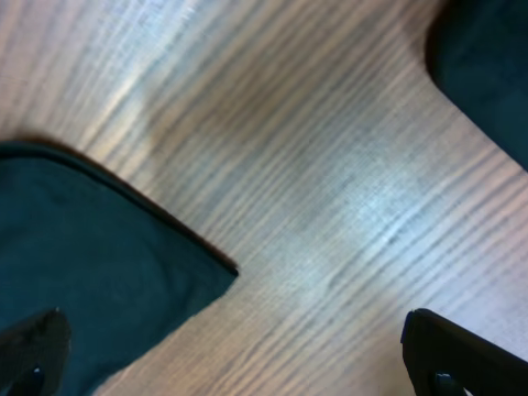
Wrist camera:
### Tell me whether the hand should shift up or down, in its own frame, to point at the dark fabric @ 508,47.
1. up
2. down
1.

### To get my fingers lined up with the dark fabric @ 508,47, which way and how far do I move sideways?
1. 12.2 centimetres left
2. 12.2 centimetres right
2.

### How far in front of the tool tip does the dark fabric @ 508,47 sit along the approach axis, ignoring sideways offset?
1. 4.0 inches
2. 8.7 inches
1.

